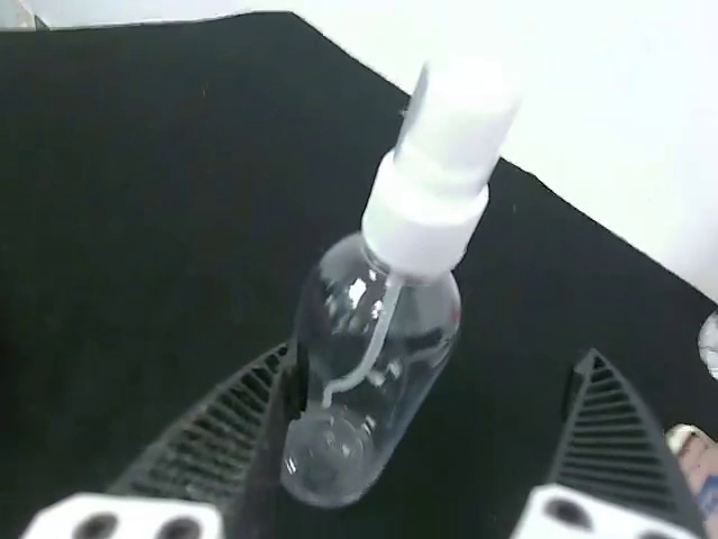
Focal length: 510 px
<question>Which is more close to camera, the spot at pixel 287,171 or the spot at pixel 122,219?
Options: the spot at pixel 122,219 | the spot at pixel 287,171</question>
<answer>the spot at pixel 122,219</answer>
<question>Find the depth of the spot at pixel 579,151.
Options: 4.6 cm | 8.9 cm | 33.7 cm | 17.3 cm</question>
<answer>33.7 cm</answer>
<question>Give me the depth of the spot at pixel 539,377.
Options: 55.8 cm | 22.2 cm | 88.6 cm | 35.2 cm</question>
<answer>22.2 cm</answer>
